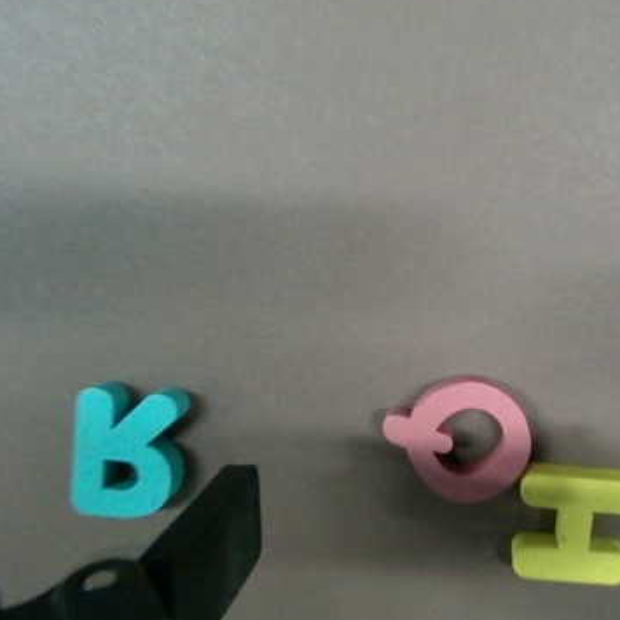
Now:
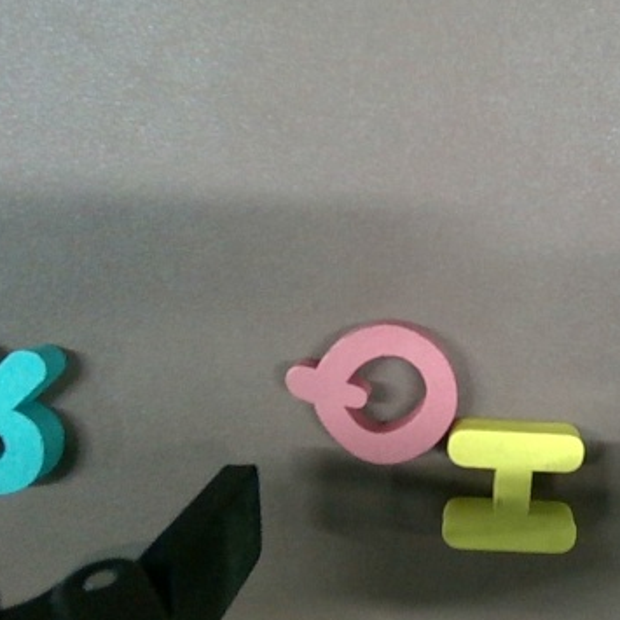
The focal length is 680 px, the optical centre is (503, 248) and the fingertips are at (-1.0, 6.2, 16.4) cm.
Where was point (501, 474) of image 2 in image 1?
[564, 513]
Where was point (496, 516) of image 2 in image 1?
[559, 550]
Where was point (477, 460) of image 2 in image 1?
[544, 500]
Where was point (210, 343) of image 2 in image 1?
[314, 390]
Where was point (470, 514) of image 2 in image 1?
[536, 548]
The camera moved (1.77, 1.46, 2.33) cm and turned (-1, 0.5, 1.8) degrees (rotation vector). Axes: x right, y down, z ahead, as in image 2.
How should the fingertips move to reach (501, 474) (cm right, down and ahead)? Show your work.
Match in image 1: (564, 513)
Lens distortion: small
Corrected for the turn = (564, 513) rotated by (1, -0.5, -1.8) degrees = (566, 497)
Disparity in x = 566 - 501 = 65 px
Pixels from centre = 566 - 503 = 63 px
Depth = (focal length × move right - pixels from centre × move ahead) / disparity = (680 × 1.77 - 63 × 2.33) / 65 = (1203.6 - 146.79) / 65 = 1056.81 / 65 = 16.3 cm
Right of the camera = (x - centre x) × depth / focal length = (501 - 503) × 16.3 / 680 = 0.0 cm
Down from the camera = (y - centre y) × depth / focal length = (474 - 248) × 16.3 / 680 = 5.4 cm
Offset = (right, down, depth) - fingertips = (0.0, 5.4, 16.3) - (-1.0, 6.2, 16.4) = (1.0, -0.8, -0.1) cm
If I closed now, would that point be between the fingertips? yes
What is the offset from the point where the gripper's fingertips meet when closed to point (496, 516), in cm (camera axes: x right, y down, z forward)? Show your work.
Match in image 1: (559, 550)
Lens distortion: small
Corrected for the turn = (559, 550) rotated by (1, -0.5, -1.8) degrees = (562, 534)
Disparity in x = 562 - 496 = 66 px
Pixels from centre = 562 - 503 = 59 px
Depth = (focal length × move right - pixels from centre × move ahead) / disparity = (680 × 1.77 - 59 × 2.33) / 66 = (1203.6 - 137.47) / 66 = 1066.13 / 66 = 16.2 cm
Right of the camera = (x - centre x) × depth / focal length = (496 - 503) × 16.2 / 680 = -0.2 cm
Down from the camera = (y - centre y) × depth / focal length = (516 - 248) × 16.2 / 680 = 6.4 cm
Offset = (right, down, depth) - fingertips = (-0.2, 6.4, 16.2) - (-1.0, 6.2, 16.4) = (0.8, 0.2, -0.2) cm
If I closed now, would that point be between the fingertips? yes
